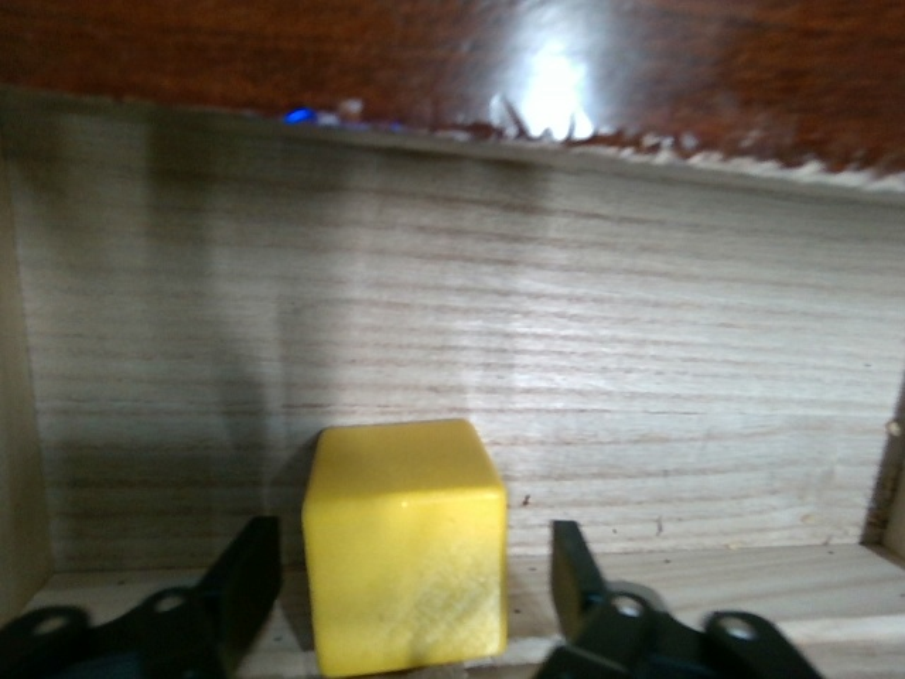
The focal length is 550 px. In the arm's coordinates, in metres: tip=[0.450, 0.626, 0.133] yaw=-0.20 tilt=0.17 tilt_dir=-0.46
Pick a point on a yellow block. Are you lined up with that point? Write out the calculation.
Yellow block: at (409, 546)
Where the gripper would land: (420, 540)
Offset right in the picture ≈ -0.006 m
Offset up in the picture ≈ 0.015 m
Picture right, in the arm's axes = (cos(yaw), sin(yaw)) = (cos(-0.20), sin(-0.20)) = (0.980, -0.199)
Picture up, in the arm's axes = (-sin(yaw), cos(yaw)) = (0.199, 0.980)
Move = offset right × picture right + offset up × picture up = -0.006 × (0.980, -0.199) + 0.015 × (0.199, 0.980) = (-0.003, 0.016) m
Target = tip + move = (0.450, 0.626) + (-0.003, 0.016) = (0.447, 0.642) m
Length of the move = √((-0.003)² + 0.016²) = 0.016 m
Lined up (within 0.02 m)? 0.016 < 0.02, so yes
